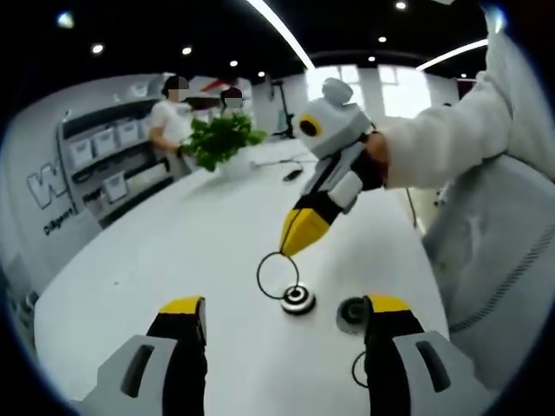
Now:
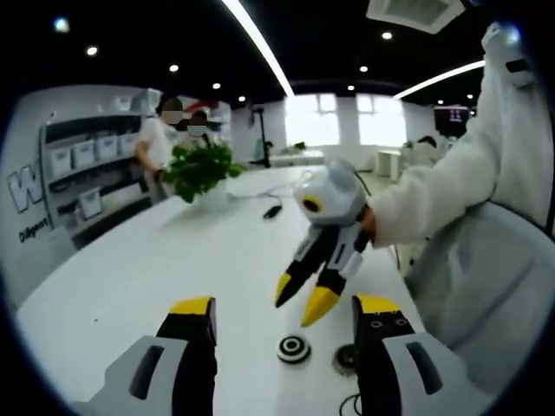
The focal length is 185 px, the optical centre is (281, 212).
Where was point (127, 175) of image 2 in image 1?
[151, 157]
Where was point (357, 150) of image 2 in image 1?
[383, 121]
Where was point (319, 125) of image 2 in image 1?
hidden
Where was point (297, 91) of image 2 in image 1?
[317, 63]
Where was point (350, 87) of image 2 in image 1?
[371, 59]
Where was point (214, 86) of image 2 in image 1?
[231, 63]
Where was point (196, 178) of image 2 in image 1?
[216, 147]
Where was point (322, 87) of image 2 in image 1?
[342, 58]
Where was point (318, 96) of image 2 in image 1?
[339, 68]
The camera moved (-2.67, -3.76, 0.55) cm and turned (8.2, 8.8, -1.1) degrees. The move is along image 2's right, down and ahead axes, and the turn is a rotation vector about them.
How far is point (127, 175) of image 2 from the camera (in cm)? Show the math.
Match in image 1: (151, 157)
Lens distortion: too large to triangulate
Depth by eye ~ 178.9 cm
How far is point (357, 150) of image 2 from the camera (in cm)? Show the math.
Match in image 1: (383, 121)
Lens distortion: too large to triangulate
Depth by eye ~ 443.2 cm
